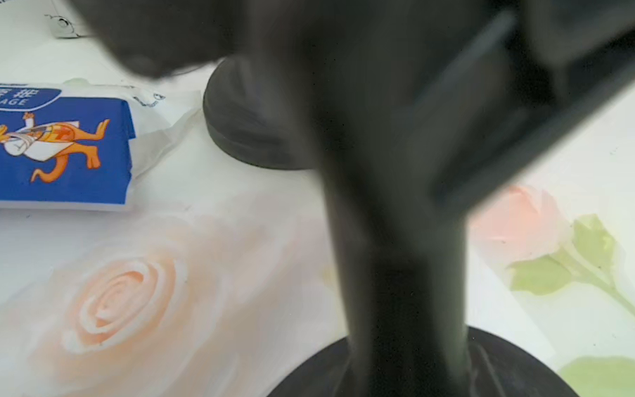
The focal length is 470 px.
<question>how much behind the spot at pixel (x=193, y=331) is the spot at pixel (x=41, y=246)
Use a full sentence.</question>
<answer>The depth gap between the spot at pixel (x=193, y=331) and the farther spot at pixel (x=41, y=246) is 1.6 in.</answer>
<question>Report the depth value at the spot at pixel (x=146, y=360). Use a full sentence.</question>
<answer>Judging by eye, the spot at pixel (x=146, y=360) is 7.3 in from the camera.</answer>
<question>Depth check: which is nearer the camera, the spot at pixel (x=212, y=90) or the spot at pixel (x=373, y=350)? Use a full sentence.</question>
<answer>Comparing how far the spot at pixel (x=212, y=90) and the spot at pixel (x=373, y=350) are from the camera, the nearer is the spot at pixel (x=373, y=350).</answer>
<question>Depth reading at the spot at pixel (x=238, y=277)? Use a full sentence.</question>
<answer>The spot at pixel (x=238, y=277) appears at a camera distance of 7.9 in.</answer>
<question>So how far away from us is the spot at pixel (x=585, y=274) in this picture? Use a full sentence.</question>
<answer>From the viewpoint of this photo, the spot at pixel (x=585, y=274) is 6.9 in away.</answer>
